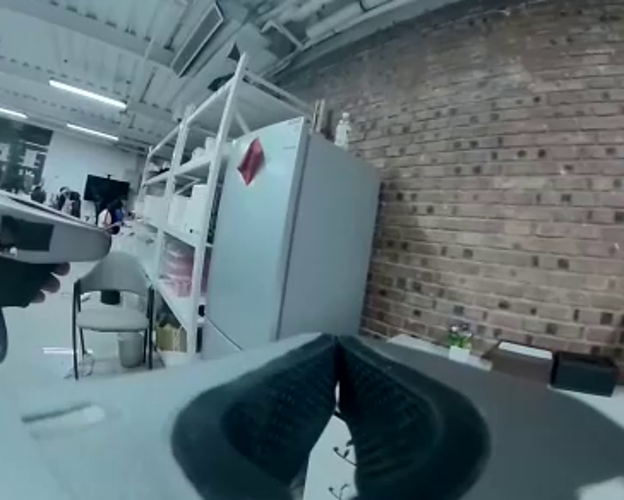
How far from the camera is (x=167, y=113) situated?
397.0cm

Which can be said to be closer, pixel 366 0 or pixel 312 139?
pixel 312 139

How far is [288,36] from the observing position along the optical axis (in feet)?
4.963

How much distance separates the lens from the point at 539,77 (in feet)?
2.297

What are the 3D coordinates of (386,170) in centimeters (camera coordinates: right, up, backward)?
(38.4, 40.8, -125.9)

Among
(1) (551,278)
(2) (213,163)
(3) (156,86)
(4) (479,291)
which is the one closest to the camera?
(1) (551,278)

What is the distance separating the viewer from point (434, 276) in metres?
1.058

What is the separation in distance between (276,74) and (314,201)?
1.883 metres

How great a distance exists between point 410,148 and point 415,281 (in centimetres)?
65.4

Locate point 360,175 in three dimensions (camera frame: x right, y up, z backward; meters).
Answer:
(0.210, 0.321, -1.076)

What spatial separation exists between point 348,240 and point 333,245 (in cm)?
10.0

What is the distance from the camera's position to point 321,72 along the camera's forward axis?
1708 mm

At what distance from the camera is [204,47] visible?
1867 mm

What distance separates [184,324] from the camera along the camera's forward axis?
1297mm

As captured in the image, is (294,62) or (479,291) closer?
(479,291)

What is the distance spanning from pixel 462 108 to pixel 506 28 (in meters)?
0.507

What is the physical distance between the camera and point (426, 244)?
3.588ft

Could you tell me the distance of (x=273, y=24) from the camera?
1432mm

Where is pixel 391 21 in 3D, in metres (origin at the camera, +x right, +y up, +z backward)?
(0.500, 1.483, -1.249)

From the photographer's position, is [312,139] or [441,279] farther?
[441,279]

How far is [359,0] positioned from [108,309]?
249.4 cm

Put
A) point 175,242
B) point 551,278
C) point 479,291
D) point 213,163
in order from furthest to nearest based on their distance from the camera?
point 175,242 > point 213,163 > point 479,291 > point 551,278

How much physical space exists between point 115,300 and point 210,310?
2149mm
